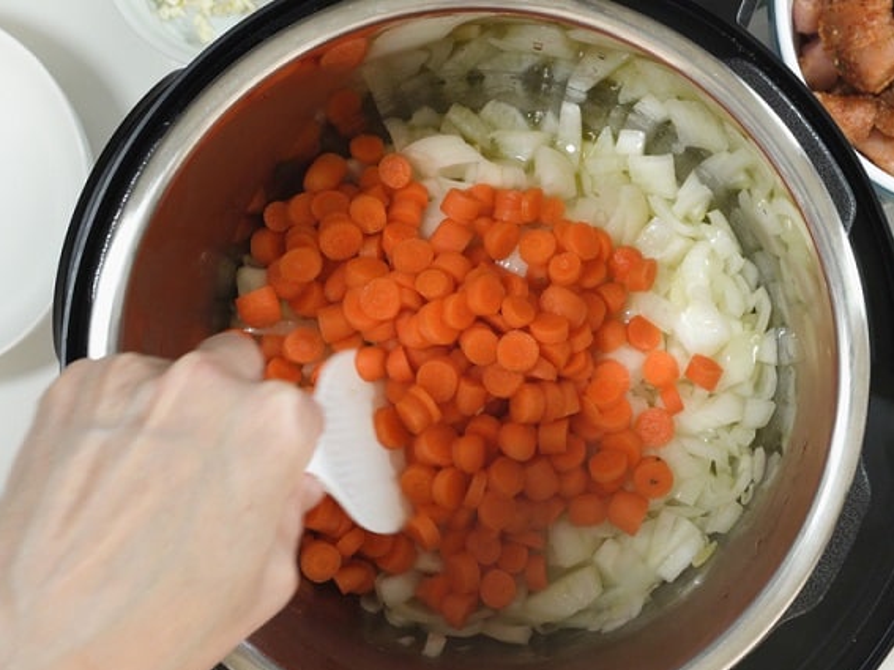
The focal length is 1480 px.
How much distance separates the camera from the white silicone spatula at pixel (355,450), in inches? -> Around 18.5 inches
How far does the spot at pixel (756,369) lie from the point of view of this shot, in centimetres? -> Around 51.4 centimetres
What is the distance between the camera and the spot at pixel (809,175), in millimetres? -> Around 440 millimetres
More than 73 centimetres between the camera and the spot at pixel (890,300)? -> No
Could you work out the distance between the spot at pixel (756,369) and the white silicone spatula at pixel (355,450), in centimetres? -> Around 14.2 centimetres
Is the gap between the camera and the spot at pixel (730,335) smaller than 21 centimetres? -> No
